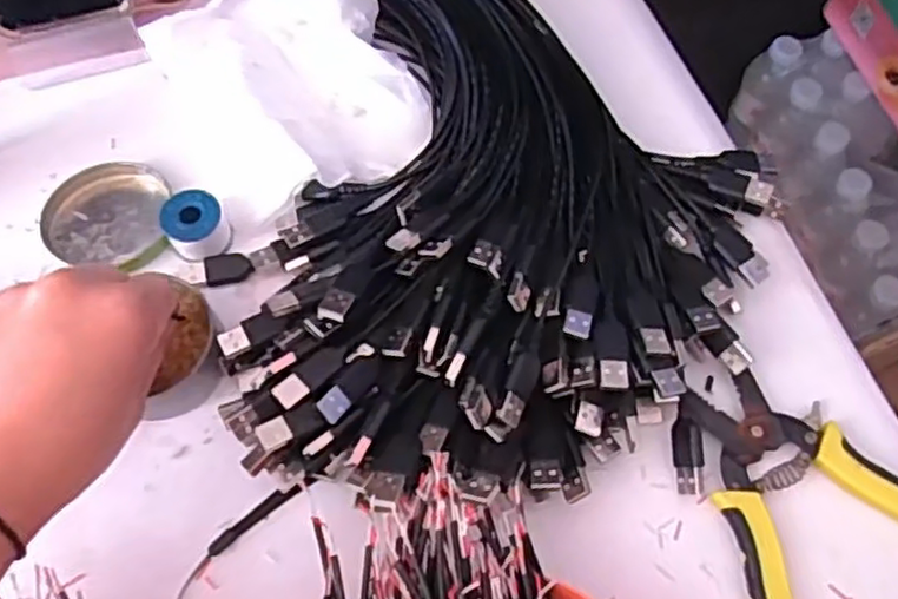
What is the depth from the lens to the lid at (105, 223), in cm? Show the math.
Edges: (39, 232), (163, 232)
True size across the line of sight: about 6.6 cm
Apparent size = 163 - 39 = 124 px
Focal length: about 810 px
Depth = focal length * true size / apparent size = 810 * 6.6 / 124 = 43.1 cm
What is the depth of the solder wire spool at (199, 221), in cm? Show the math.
Edges: (180, 190), (208, 257)
True size across the line of sight: about 3.7 cm
Apparent size = sqrt((208 - 180)^2 + (257 - 190)^2) = 73 px
Depth = focal length * true size / apparent size = 810 * 3.7 / 73 = 41.1 cm
